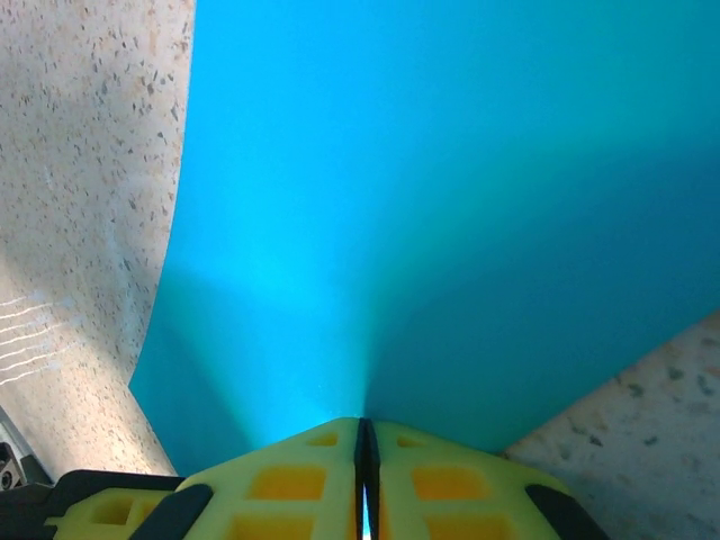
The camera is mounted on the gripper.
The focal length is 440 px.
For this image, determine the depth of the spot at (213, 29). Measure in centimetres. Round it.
9 centimetres
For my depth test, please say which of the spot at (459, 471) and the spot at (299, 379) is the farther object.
the spot at (299, 379)
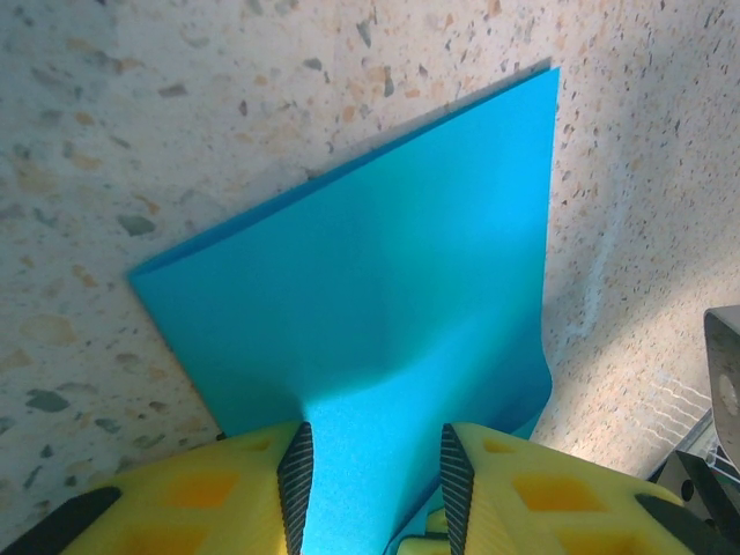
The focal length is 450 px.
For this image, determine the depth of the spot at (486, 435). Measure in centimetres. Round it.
8 centimetres
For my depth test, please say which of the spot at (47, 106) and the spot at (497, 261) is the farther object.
the spot at (497, 261)
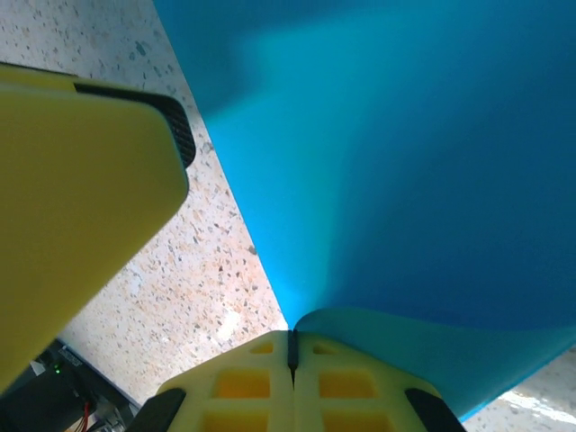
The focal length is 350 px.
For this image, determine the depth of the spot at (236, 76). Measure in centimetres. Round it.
9 centimetres
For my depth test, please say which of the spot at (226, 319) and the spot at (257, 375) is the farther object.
the spot at (226, 319)
